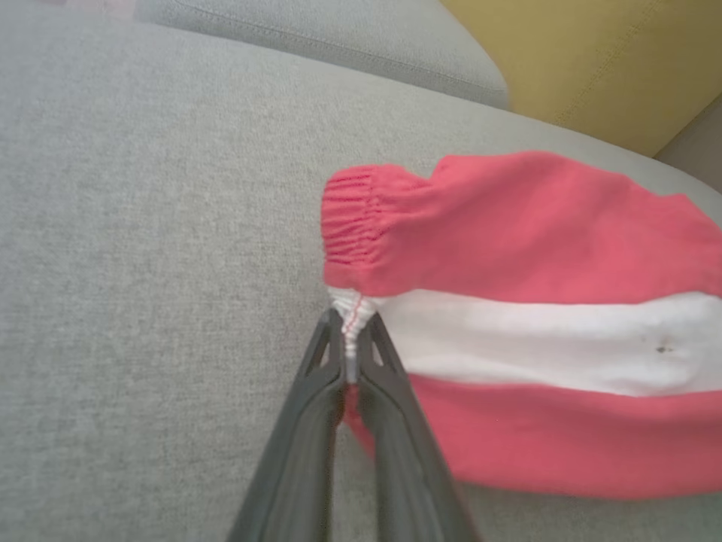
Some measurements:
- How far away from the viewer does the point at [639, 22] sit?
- about 509 mm
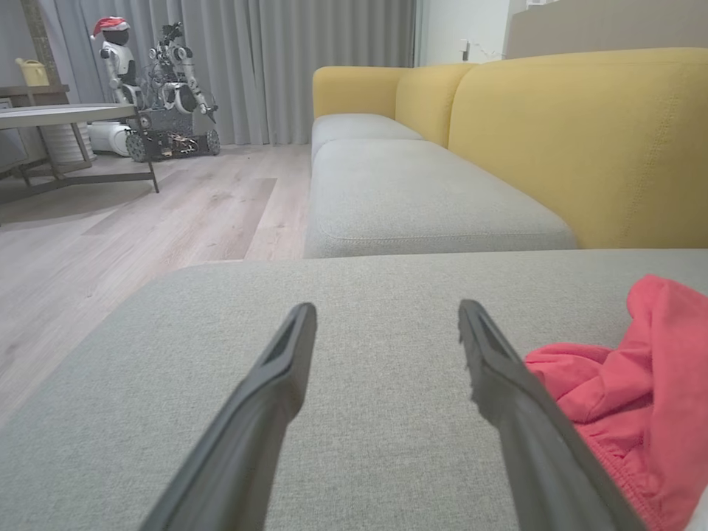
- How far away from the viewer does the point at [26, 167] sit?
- about 2272 mm
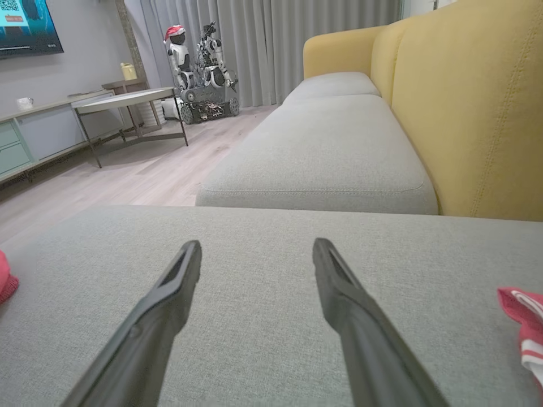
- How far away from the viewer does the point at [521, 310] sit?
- about 203 mm
